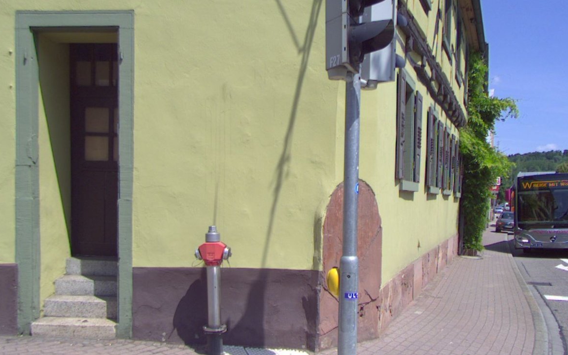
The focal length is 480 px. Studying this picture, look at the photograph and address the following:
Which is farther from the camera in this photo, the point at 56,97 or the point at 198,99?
the point at 56,97

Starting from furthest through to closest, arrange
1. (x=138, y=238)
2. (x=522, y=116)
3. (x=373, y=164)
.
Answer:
1. (x=522, y=116)
2. (x=373, y=164)
3. (x=138, y=238)

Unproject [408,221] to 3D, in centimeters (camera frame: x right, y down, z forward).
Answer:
(189, 66, 745)

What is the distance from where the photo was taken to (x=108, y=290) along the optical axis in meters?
5.31

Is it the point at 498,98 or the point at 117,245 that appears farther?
the point at 498,98

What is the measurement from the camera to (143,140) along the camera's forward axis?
4.88m

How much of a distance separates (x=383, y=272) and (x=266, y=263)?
1510 millimetres

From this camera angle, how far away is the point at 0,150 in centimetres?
487

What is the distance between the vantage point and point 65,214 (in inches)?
223

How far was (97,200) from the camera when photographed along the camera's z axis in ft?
19.4

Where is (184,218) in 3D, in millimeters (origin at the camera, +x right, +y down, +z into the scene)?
(-1022, 405, 4895)

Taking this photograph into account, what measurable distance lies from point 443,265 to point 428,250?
2.72m

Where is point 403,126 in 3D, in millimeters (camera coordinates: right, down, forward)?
(1537, -624, 6434)

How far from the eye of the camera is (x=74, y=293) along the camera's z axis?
531 cm

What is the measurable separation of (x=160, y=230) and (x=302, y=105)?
1.90 meters

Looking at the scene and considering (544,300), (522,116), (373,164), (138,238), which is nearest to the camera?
(138,238)

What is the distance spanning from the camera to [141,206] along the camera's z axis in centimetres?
488

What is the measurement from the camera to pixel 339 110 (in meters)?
4.98

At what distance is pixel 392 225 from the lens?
618cm

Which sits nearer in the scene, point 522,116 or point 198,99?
point 198,99

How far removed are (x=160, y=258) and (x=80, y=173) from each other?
1879 millimetres

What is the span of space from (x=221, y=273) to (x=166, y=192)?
100 cm

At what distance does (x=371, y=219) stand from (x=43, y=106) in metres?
3.76
